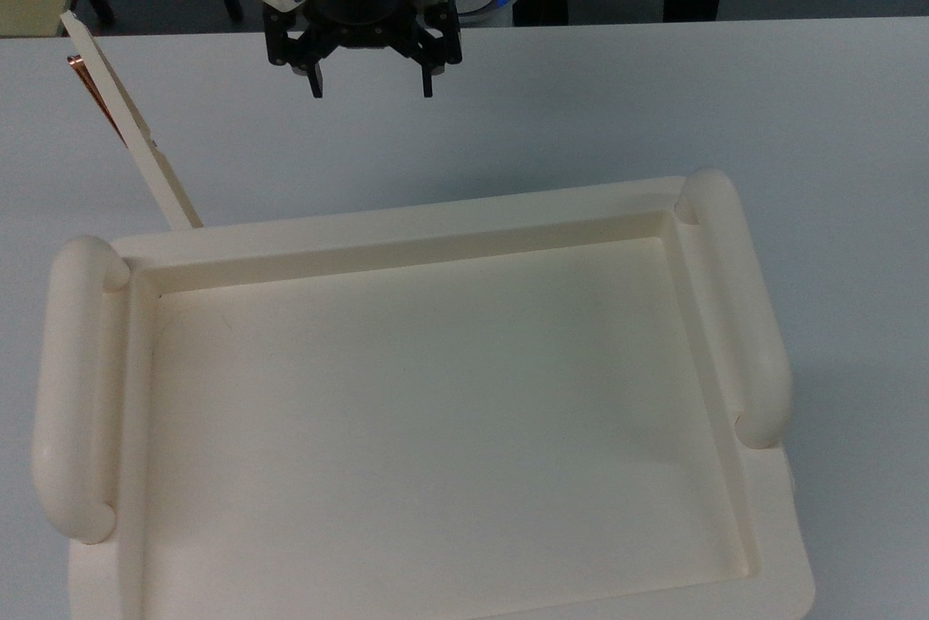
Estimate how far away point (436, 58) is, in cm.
64.7
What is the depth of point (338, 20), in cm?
56.4
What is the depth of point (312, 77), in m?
0.654
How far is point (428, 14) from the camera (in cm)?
60.6
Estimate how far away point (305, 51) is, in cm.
62.7
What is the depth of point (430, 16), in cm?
60.8
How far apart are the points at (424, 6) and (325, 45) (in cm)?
8.3
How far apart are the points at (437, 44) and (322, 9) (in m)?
0.111
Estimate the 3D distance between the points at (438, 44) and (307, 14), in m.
0.107
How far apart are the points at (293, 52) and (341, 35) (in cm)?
5.6
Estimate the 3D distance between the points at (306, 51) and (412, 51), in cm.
8.4
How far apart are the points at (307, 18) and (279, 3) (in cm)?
11.2
